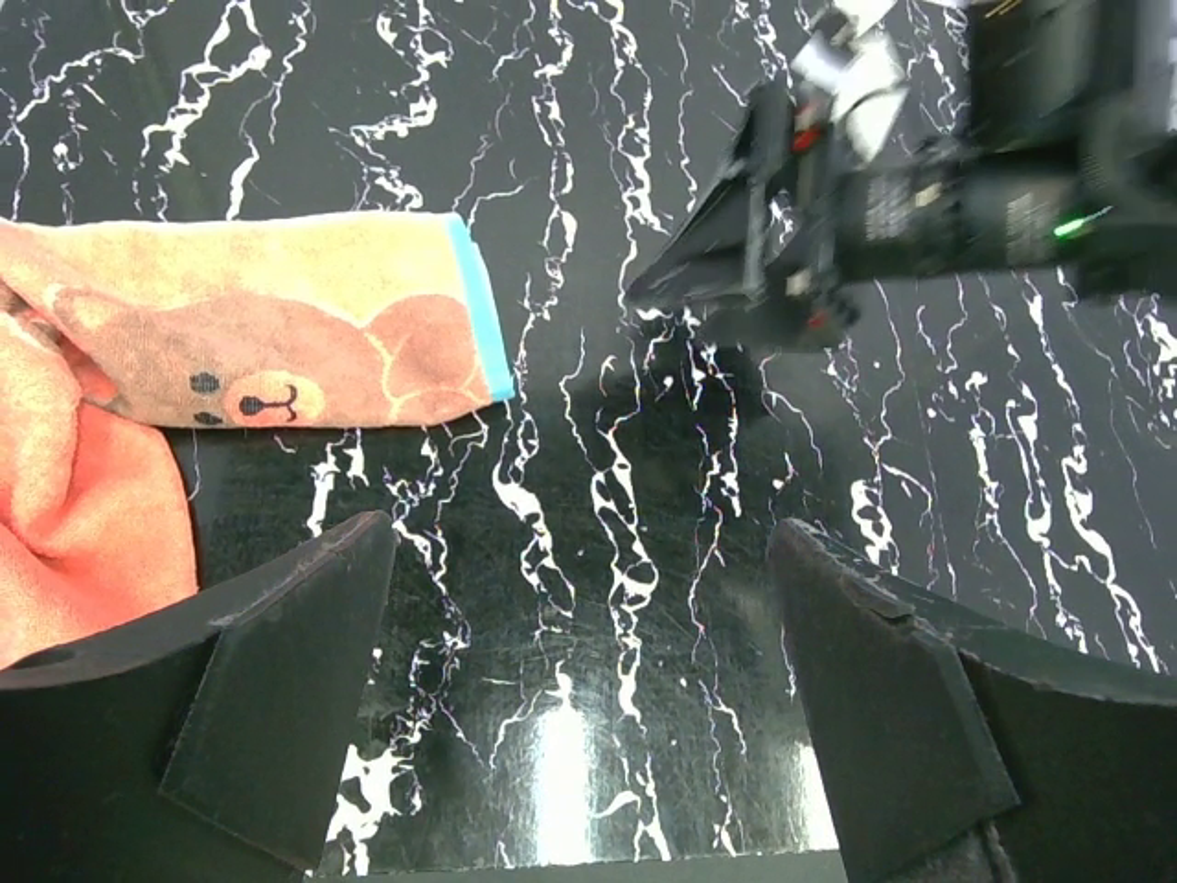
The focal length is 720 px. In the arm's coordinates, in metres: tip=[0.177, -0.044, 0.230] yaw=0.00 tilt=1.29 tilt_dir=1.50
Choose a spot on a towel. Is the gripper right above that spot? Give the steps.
Towel: at (354, 317)
Where the gripper would land: (475, 665)
Error right in the image ≈ -0.081 m
Error up in the image ≈ 0.178 m
Image right, in the arm's axes = (cos(yaw), sin(yaw)) = (cos(0.00), sin(0.00)) = (1.000, 0.000)
Image up, in the arm's axes = (-sin(yaw), cos(yaw)) = (0.000, 1.000)
Move = error right × image right + error up × image up = -0.081 × (1.000, 0.000) + 0.178 × (0.000, 1.000) = (-0.081, 0.178) m
Goal = tip + move = (0.177, -0.044) + (-0.081, 0.178) = (0.096, 0.134) m
Distance to move = √((-0.081)² + 0.178²) = 0.196 m
Lined up (within 0.02 m)? 0.196 ≥ 0.02, so no
